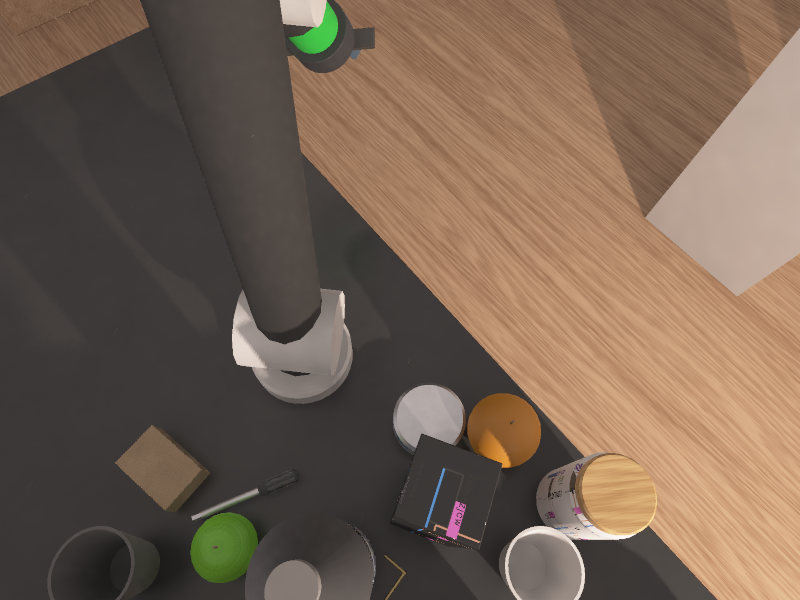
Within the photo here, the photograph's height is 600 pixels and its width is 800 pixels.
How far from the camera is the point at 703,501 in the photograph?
1197mm

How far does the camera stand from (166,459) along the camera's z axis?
589mm

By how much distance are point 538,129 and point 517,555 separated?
1.353 m

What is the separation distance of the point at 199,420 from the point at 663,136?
5.208 ft

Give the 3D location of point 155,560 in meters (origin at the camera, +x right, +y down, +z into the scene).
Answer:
(-0.258, 0.275, 0.561)

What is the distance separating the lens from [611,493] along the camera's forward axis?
0.482 m

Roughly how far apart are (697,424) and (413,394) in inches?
38.01

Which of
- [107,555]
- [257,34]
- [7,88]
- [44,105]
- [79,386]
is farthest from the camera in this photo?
[7,88]

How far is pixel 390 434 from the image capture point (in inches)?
25.21

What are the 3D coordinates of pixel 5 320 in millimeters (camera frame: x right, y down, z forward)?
(-509, 26, 685)

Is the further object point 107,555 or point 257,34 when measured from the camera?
point 107,555

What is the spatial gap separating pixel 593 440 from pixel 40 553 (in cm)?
107.9

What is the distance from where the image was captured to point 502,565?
1.761 feet

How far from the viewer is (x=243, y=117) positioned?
12.37 inches

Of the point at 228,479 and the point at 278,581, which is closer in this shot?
the point at 278,581

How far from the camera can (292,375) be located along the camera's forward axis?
63.1 centimetres

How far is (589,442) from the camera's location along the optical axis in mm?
1244
